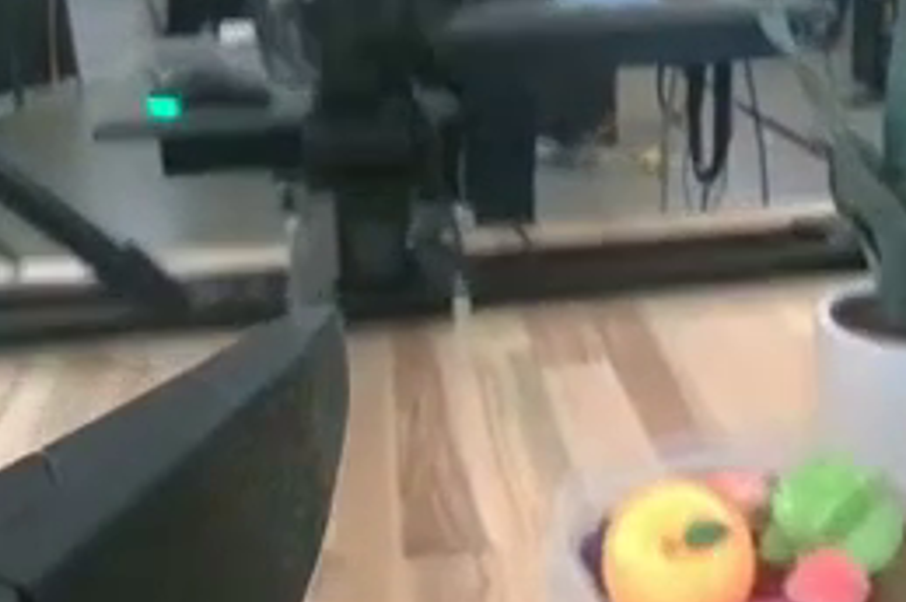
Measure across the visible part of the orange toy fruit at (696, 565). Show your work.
Actual size ≈ 5.1 cm
Endpoints: (603, 565), (753, 565)
Apparent size = 753 - 603 = 150 px
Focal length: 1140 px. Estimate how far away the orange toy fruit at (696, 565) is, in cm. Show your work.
Distance = focal length * actual size / apparent size = 1140 * 5.1 / 150 = 38.8 cm
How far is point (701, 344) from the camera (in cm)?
71.6
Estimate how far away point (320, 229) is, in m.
0.857
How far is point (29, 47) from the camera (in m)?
4.234
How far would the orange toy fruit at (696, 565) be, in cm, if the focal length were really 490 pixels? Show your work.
Distance = focal length * actual size / apparent size = 490 * 5.1 / 150 = 16.7 cm
